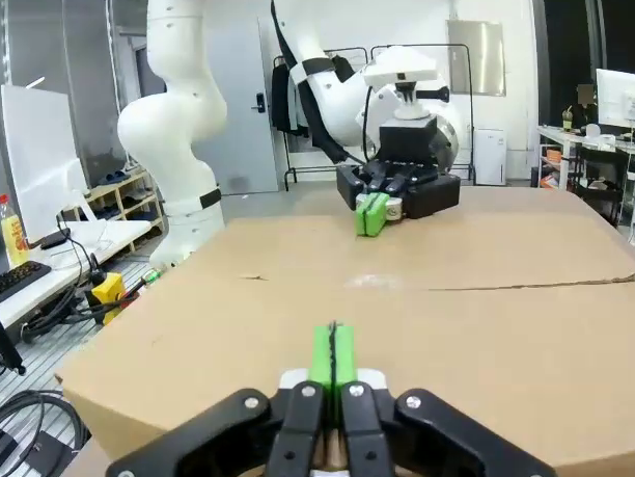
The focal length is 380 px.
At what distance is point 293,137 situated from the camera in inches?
161.12

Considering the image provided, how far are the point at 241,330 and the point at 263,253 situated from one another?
110 millimetres

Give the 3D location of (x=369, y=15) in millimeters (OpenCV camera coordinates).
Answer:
(554, -2335, 3369)

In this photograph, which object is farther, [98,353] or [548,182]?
[548,182]

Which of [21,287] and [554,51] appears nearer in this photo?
[21,287]

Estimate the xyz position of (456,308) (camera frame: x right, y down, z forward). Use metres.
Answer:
(0.070, 0.035, 0.177)

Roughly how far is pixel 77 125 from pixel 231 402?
3.36 m

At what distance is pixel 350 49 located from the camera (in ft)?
11.65

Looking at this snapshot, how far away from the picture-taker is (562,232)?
0.862ft

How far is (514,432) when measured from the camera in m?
0.11

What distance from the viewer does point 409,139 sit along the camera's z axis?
0.35 m

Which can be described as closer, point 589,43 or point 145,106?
point 145,106

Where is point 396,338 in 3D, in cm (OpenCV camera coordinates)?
(3.6, 4.5, 16.2)

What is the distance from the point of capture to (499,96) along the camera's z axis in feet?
11.18

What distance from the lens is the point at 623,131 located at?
2.10m

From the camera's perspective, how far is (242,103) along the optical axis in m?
3.70

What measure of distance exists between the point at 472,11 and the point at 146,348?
415.8 centimetres

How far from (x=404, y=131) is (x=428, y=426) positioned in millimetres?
308

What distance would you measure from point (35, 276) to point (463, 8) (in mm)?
4087

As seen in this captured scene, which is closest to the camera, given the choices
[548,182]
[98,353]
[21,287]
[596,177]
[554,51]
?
[98,353]

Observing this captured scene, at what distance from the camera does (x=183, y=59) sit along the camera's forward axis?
1.864 feet

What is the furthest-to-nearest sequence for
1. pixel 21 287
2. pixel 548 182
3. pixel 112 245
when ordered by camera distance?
pixel 548 182 > pixel 112 245 > pixel 21 287

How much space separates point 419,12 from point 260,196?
2.62 m
